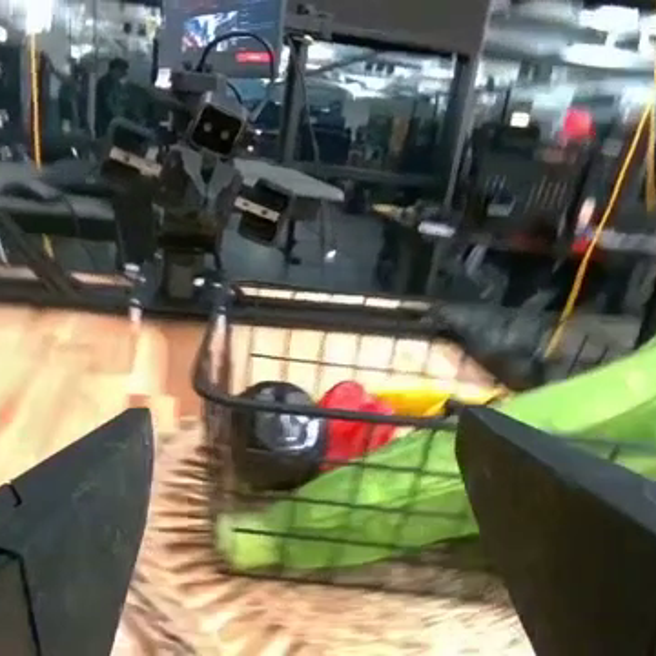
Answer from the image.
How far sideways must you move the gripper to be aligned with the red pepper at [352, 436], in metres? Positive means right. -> 0.048
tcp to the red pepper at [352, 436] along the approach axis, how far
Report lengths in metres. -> 0.227
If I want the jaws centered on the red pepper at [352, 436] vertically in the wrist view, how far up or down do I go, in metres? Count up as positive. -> -0.139
